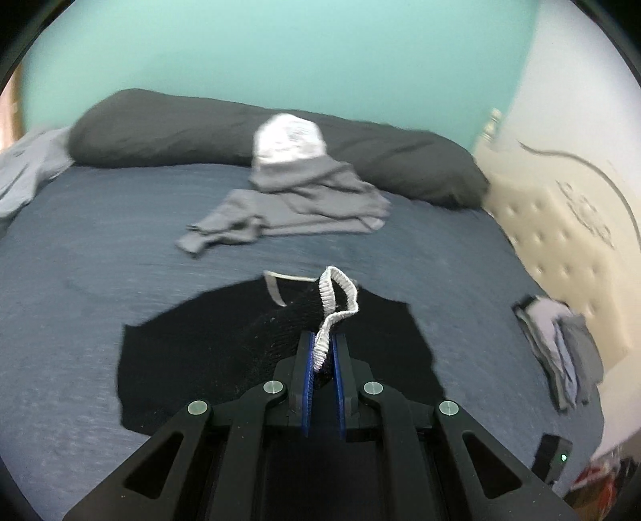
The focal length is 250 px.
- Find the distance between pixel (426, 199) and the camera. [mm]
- Depth: 930 millimeters.
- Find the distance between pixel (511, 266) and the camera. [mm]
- Depth: 778 millimeters.
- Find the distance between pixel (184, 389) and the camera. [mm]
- Depth: 263 millimeters.
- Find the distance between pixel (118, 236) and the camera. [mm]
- Depth: 409 millimeters.
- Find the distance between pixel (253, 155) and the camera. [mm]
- Depth: 692 millimeters.
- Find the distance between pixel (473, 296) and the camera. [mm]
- Depth: 602 millimeters.
